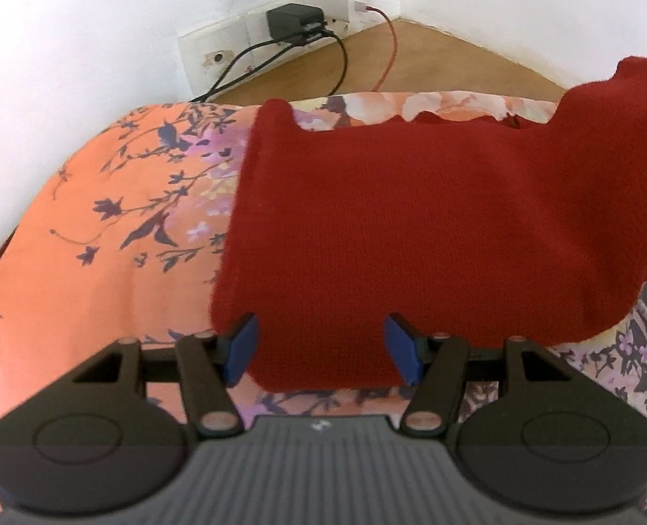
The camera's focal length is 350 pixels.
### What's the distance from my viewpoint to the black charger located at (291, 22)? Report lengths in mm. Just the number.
342

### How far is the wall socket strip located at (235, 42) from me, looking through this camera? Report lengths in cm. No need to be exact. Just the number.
36

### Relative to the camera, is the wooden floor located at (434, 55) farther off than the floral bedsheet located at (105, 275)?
Yep

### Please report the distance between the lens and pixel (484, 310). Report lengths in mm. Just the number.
198

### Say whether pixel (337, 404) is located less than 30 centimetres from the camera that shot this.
Yep

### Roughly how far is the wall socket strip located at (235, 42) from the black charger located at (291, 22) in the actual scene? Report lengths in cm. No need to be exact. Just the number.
8

